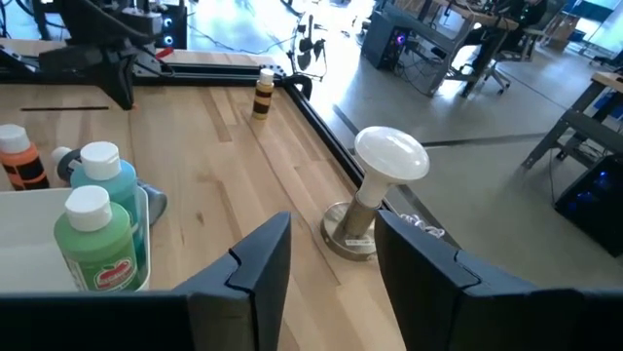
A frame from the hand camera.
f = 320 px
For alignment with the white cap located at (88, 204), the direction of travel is left.
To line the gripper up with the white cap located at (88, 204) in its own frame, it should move 16.7 centimeters left and 4.3 centimeters down.
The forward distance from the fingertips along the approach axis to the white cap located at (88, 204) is 10.4 centimeters.
